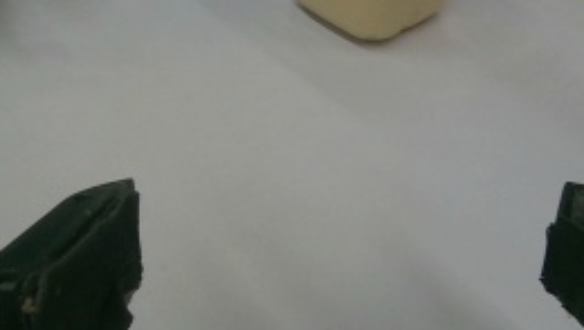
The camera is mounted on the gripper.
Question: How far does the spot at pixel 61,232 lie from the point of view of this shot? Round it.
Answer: ~7 centimeters.

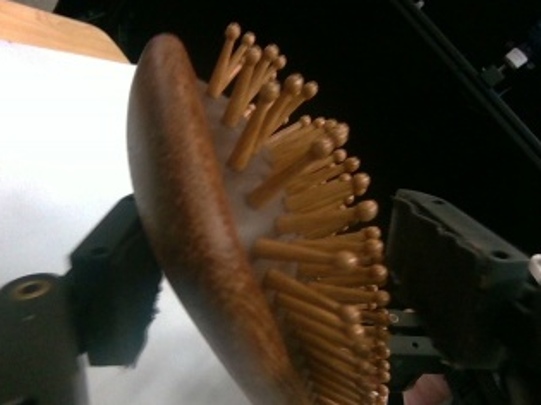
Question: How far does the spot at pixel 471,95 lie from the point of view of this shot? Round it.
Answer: ~94 centimeters.

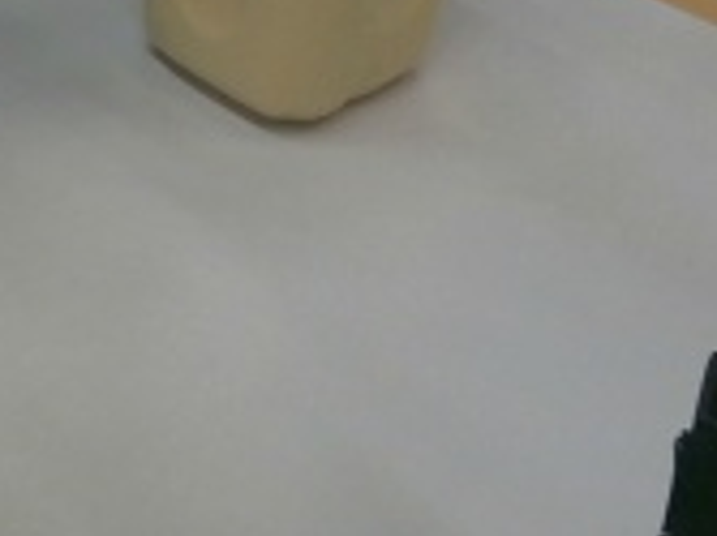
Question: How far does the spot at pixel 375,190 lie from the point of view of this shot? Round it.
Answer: ~30 centimeters.

